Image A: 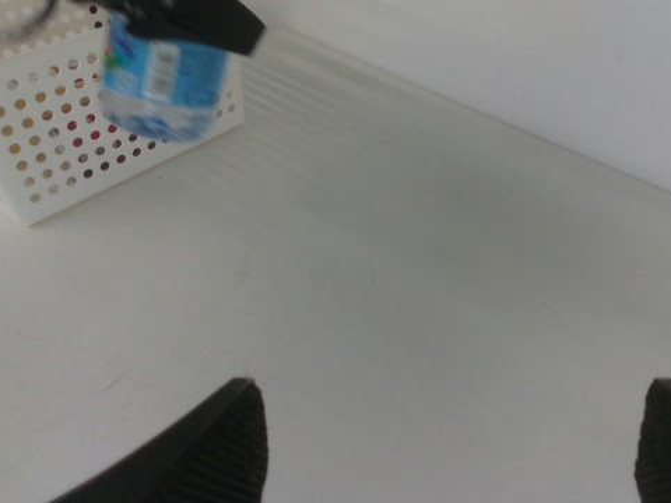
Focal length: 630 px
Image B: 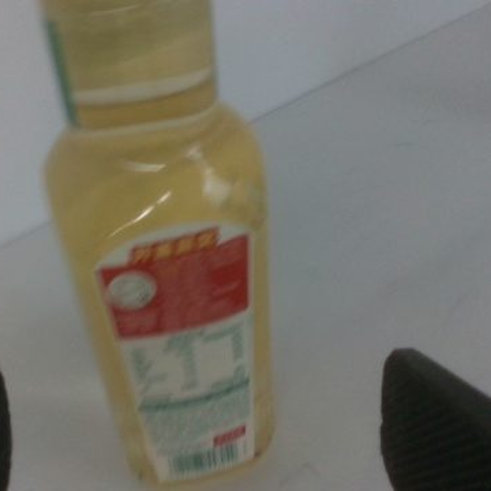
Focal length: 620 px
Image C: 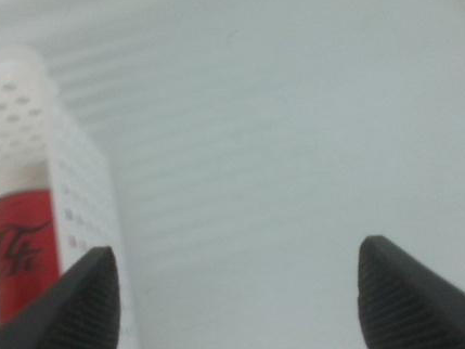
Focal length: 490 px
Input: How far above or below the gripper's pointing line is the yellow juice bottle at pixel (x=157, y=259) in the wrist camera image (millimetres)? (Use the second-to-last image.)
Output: up 12 mm
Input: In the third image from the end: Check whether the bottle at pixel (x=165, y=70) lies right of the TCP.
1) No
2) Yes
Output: 1)
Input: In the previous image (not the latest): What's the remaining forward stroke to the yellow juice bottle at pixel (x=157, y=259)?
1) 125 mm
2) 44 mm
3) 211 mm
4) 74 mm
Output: 2)
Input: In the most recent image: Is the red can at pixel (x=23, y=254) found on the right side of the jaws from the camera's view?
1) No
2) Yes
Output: 1)
